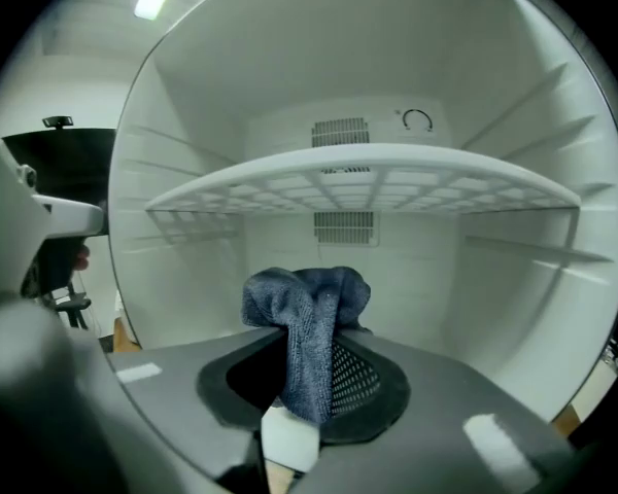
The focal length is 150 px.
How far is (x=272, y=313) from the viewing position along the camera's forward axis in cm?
9.5

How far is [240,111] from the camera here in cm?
21.5

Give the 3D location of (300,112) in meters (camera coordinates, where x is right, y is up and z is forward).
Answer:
(-0.015, 0.231, 0.220)

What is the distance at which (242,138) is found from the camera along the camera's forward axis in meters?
0.245

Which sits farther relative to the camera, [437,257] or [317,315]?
[437,257]

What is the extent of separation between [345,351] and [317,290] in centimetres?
4.0

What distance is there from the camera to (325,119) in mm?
211

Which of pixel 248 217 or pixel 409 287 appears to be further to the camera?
pixel 248 217

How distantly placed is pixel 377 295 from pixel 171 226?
29.9cm

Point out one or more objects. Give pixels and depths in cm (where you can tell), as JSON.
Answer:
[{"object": "shelf", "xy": [368, 180]}, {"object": "bunched cloth", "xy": [311, 298], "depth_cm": 9.4}]

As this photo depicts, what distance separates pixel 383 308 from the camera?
8.86 inches

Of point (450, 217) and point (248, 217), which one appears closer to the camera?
point (450, 217)

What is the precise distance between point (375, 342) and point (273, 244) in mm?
226

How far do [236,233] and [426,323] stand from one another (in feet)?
1.171

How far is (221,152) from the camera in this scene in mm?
209

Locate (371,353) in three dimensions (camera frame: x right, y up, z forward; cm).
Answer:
(3.1, -5.3, 6.5)

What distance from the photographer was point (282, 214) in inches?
10.18

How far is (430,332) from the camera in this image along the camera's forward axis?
20.0 cm
